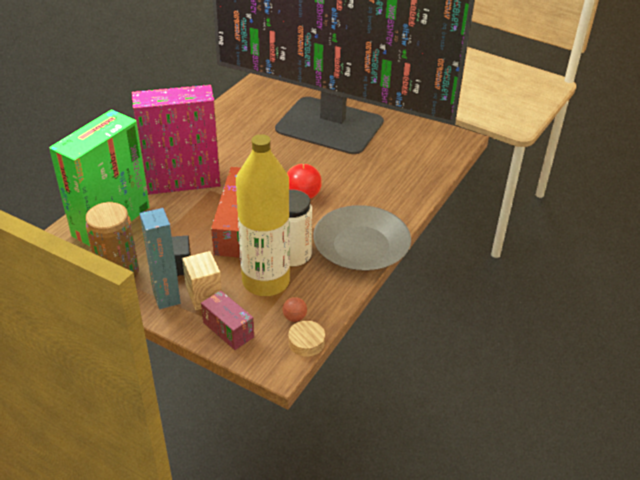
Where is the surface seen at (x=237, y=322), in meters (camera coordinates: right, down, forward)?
(-0.137, 0.137, 1.327)

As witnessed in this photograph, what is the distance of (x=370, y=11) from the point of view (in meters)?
1.634

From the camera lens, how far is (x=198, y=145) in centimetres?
160.4

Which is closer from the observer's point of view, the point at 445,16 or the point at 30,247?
the point at 30,247

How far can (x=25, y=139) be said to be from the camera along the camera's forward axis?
3.025 m

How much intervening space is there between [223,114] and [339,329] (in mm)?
727

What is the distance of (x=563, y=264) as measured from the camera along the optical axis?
256.3cm

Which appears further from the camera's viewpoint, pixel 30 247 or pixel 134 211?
pixel 134 211

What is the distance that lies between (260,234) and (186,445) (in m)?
0.897

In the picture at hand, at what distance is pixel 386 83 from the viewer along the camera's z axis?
5.653 ft

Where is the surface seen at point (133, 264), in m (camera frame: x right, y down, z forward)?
(-0.338, 0.044, 1.447)

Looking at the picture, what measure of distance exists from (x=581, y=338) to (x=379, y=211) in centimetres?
103.2

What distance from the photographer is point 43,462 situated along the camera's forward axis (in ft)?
3.700

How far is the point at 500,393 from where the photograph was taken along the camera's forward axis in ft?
7.126

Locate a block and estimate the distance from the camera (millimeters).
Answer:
(201,277), 1370 millimeters

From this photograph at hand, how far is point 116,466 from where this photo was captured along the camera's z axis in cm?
99.3

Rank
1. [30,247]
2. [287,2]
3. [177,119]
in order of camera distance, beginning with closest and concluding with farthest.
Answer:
[30,247]
[177,119]
[287,2]

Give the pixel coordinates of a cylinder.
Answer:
(306, 338)

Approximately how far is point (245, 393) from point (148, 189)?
0.740 m
